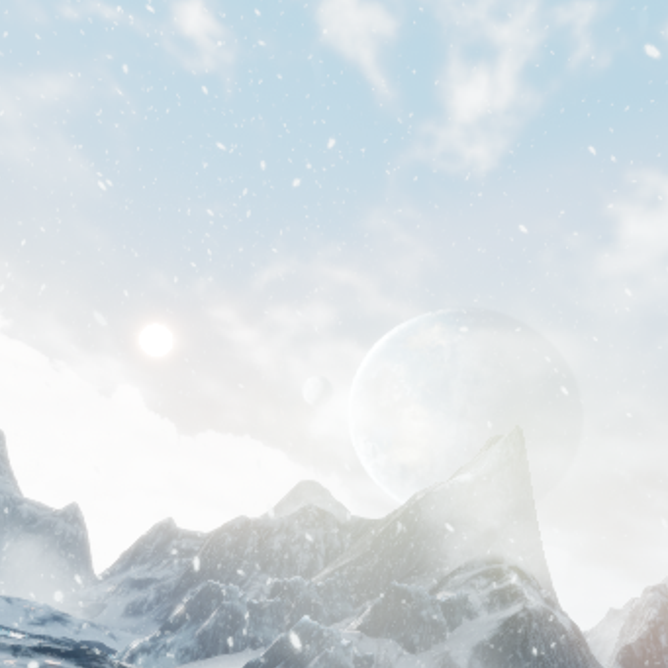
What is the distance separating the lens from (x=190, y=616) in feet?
153

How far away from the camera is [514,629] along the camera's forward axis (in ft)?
127

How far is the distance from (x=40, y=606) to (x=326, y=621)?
32.3m

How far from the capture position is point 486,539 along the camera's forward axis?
5513cm

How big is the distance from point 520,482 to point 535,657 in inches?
1257

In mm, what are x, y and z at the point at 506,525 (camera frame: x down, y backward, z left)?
(19368, -57795, -16901)

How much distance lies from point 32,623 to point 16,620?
4.79 ft

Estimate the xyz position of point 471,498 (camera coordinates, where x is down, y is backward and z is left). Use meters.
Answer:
(18.45, -64.34, -14.85)

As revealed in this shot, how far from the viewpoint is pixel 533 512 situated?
66.2m

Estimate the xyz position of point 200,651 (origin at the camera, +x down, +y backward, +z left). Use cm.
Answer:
(2347, -4265, 956)

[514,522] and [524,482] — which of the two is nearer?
[514,522]

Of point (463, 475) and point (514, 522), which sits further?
point (463, 475)

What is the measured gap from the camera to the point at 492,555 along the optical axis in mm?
52862

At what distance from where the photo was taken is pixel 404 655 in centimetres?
3804

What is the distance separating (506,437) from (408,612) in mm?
35890

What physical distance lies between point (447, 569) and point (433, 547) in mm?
4133

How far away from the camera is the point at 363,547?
61382 mm

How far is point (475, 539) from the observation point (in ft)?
186

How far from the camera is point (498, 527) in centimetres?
5659

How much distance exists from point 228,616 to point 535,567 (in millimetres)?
32995
